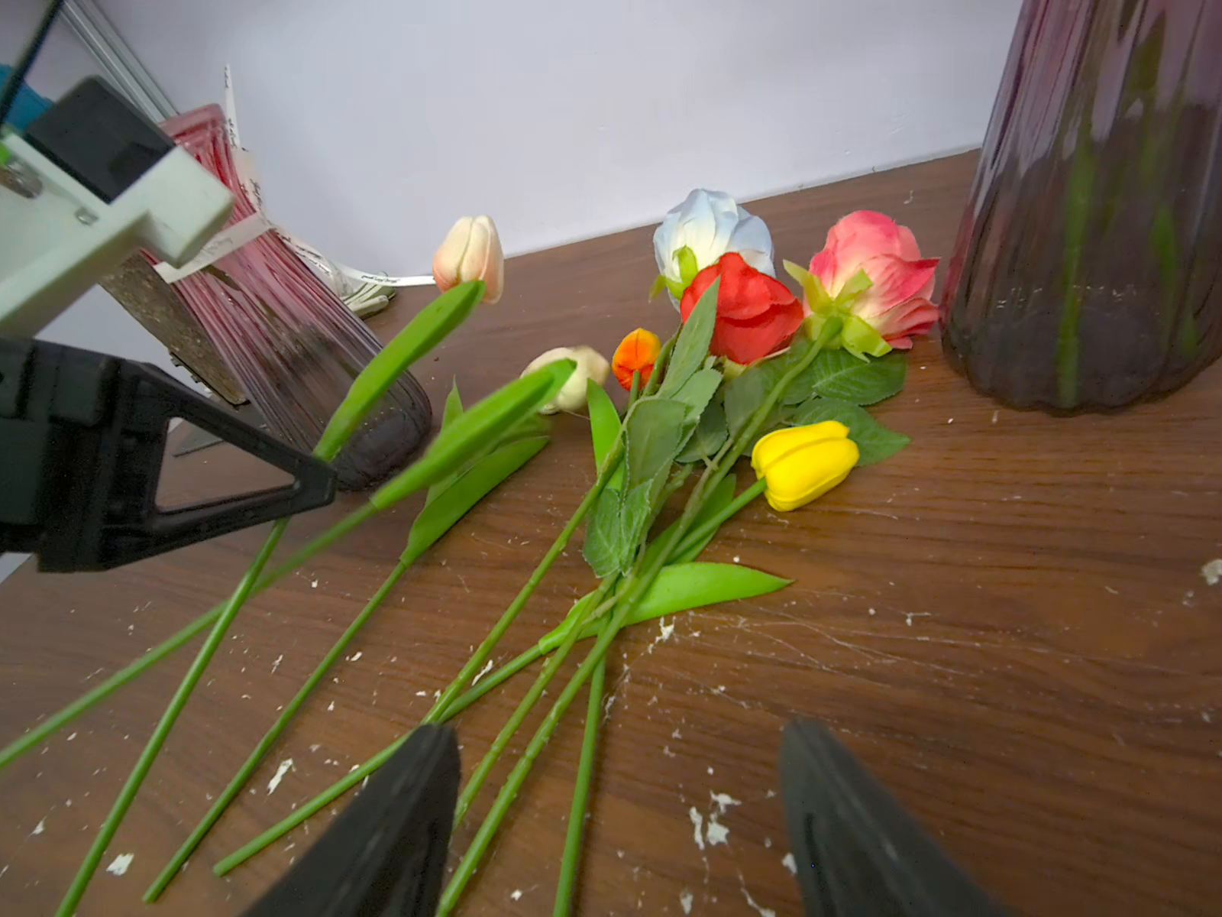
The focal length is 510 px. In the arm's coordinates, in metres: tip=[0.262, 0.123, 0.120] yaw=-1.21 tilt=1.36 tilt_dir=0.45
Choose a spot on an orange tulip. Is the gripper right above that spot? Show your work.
Orange tulip: at (636, 354)
Going straight down, the gripper lands at: (724, 902)
Gap right in the image ≈ 0.000 m
Gap up in the image ≈ 0.247 m
Image right, in the arm's axes = (cos(yaw), sin(yaw)) = (cos(-1.21), sin(-1.21)) = (0.353, -0.936)
Image up, in the arm's axes = (-sin(yaw), cos(yaw)) = (0.936, 0.353)
Move = gap right × image right + gap up × image up = 0.000 × (0.353, -0.936) + 0.247 × (0.936, 0.353) = (0.231, 0.087) m
Goal = tip + move = (0.262, 0.123) + (0.231, 0.087) = (0.493, 0.210) m
Length of the move = √(0.231² + 0.087²) = 0.247 m
Lined up (within 0.02 m)? 0.247 ≥ 0.02, so no
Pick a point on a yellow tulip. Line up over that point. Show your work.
Yellow tulip: at (804, 460)
Going straight down, the gripper lands at: (724, 902)
Gap right in the image ≈ 0.068 m
Gap up in the image ≈ 0.134 m
Image right, in the arm's axes = (cos(yaw), sin(yaw)) = (cos(-1.21), sin(-1.21)) = (0.353, -0.936)
Image up, in the arm's axes = (-sin(yaw), cos(yaw)) = (0.936, 0.353)
Move = gap right × image right + gap up × image up = 0.068 × (0.353, -0.936) + 0.134 × (0.936, 0.353) = (0.149, -0.016) m
Goal = tip + move = (0.262, 0.123) + (0.149, -0.016) = (0.411, 0.107) m
Length of the move = √(0.149² + (-0.016)²) = 0.150 m
Lined up before the move (within 0.02 m)? 0.150 ≥ 0.02, so no
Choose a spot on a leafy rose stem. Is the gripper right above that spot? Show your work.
Leafy rose stem: at (641, 581)
Going straight down, the gripper lands at: (724, 902)
Gap right in the image ≈ -0.013 m
Gap up in the image ≈ 0.104 m
Image right, in the arm's axes = (cos(yaw), sin(yaw)) = (cos(-1.21), sin(-1.21)) = (0.353, -0.936)
Image up, in the arm's axes = (-sin(yaw), cos(yaw)) = (0.936, 0.353)
Move = gap right × image right + gap up × image up = -0.013 × (0.353, -0.936) + 0.104 × (0.936, 0.353) = (0.093, 0.049) m
Goal = tip + move = (0.262, 0.123) + (0.093, 0.049) = (0.355, 0.172) m
Length of the move = √(0.093² + 0.049²) = 0.105 m
Lined up (within 0.02 m)? 0.105 ≥ 0.02, so no
